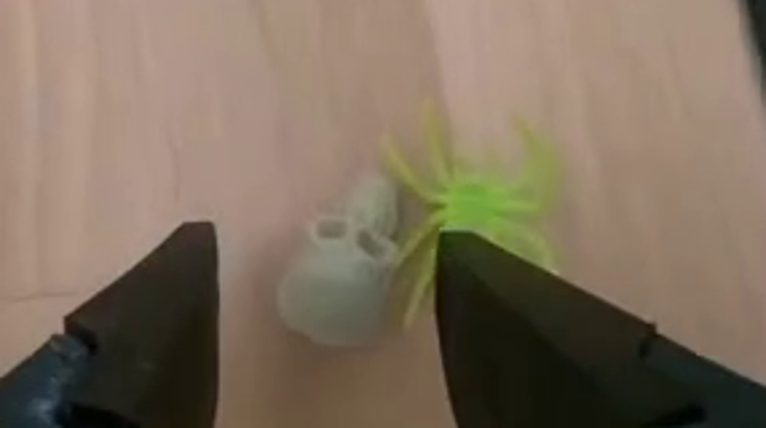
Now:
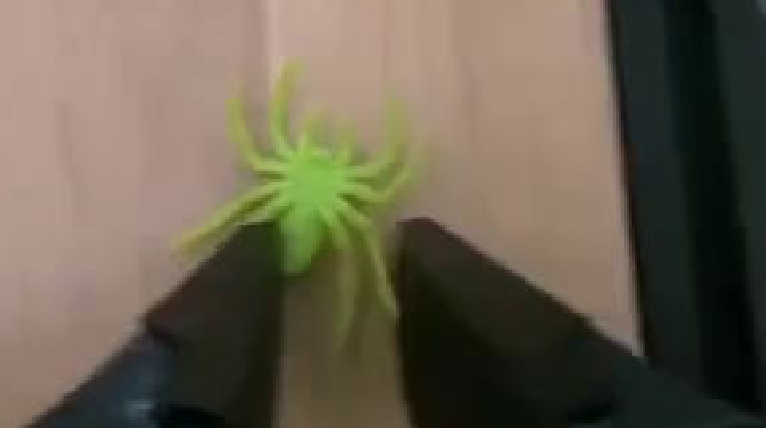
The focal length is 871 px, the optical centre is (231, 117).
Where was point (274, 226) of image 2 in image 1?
moved
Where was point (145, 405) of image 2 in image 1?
on the gripper
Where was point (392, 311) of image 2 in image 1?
on the gripper
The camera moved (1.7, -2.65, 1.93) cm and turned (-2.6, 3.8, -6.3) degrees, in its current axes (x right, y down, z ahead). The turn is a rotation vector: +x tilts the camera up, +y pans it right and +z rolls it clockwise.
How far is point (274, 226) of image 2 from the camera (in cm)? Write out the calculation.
In image 1: it moved, so can't triangulate
Estimated depth ≈ 10.3 cm
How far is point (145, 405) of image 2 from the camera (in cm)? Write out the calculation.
In image 1: it moves with the camera, so can't triangulate
Estimated depth ≈ 6.2 cm
